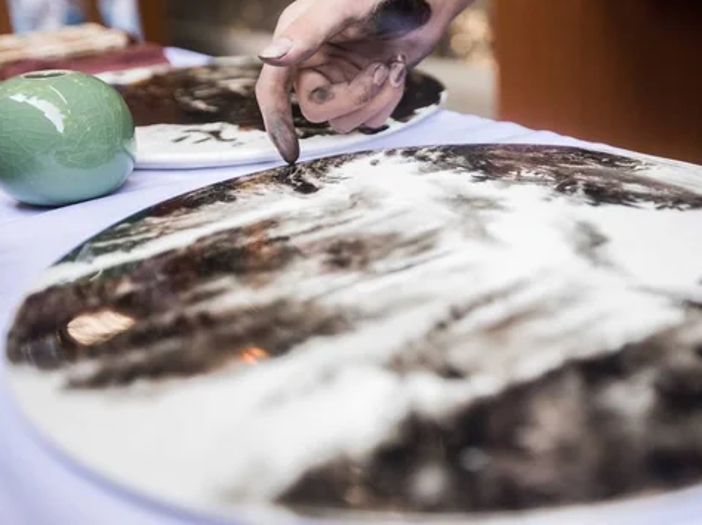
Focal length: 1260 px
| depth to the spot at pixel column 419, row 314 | 71.9 centimeters |
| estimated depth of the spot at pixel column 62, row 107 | 90.7 centimeters |
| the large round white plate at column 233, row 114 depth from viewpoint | 108.6 centimeters |
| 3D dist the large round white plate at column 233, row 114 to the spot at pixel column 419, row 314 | 43.0 centimeters |
